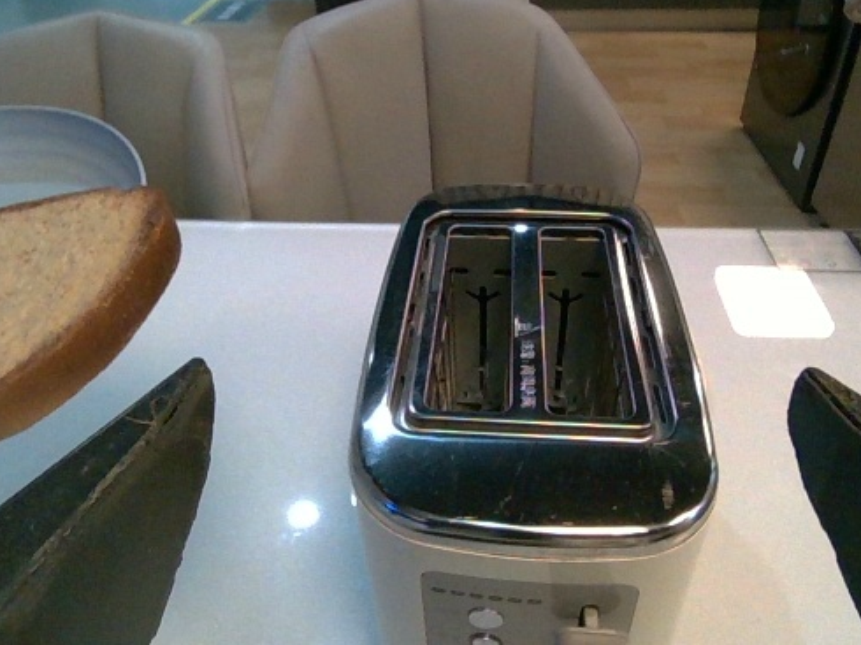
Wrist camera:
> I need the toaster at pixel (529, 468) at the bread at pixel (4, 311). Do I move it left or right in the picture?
Left
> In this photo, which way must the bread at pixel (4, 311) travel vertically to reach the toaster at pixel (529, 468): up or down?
Down
